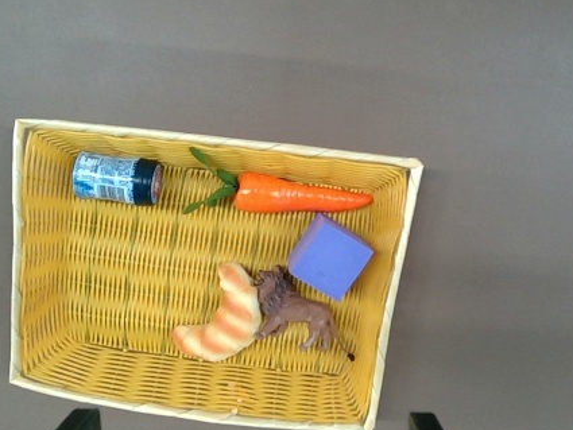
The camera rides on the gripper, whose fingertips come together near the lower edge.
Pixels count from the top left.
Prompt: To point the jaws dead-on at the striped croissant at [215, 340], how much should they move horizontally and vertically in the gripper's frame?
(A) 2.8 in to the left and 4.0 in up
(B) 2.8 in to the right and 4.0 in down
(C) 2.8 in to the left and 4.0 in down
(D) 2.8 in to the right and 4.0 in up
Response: C

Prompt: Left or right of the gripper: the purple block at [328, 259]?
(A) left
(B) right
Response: B

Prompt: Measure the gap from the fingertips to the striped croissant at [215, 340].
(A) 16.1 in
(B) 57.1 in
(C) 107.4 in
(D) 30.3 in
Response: A

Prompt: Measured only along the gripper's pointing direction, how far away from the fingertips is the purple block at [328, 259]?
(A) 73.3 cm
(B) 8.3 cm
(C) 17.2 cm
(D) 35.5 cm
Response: D

